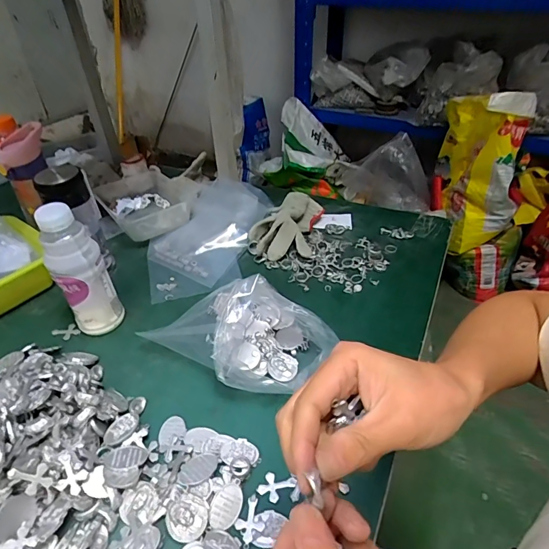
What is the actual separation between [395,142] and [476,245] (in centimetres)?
49.9

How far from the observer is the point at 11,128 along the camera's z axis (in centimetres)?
75.2

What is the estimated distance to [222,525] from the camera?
0.381m

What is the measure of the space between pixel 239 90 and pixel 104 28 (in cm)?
209.4

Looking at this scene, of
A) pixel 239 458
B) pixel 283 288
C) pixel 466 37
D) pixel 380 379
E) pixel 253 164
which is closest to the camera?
pixel 380 379

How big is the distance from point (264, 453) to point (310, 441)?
0.897 feet

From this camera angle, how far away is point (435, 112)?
1.584 meters

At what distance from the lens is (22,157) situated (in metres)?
0.687

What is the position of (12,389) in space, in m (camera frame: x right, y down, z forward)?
(-0.288, 0.126, 0.439)

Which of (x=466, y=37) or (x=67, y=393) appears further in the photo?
(x=466, y=37)

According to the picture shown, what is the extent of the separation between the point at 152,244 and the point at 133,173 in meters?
0.231

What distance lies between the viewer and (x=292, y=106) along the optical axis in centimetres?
185.9

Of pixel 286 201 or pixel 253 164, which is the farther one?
pixel 253 164

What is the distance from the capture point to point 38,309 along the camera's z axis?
626 millimetres

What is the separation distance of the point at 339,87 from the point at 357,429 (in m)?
1.867

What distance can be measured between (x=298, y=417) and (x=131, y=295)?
513 mm

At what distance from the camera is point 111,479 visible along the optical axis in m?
0.403

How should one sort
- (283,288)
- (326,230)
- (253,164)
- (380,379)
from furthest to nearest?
(253,164) → (326,230) → (283,288) → (380,379)

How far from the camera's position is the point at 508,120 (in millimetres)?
1296

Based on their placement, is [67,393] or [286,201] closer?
[67,393]

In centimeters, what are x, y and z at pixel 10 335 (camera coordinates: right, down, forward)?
(-39.2, 9.0, 59.2)

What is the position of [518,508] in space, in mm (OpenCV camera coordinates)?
(639, 613, 1047)

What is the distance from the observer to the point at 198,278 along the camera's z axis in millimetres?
668
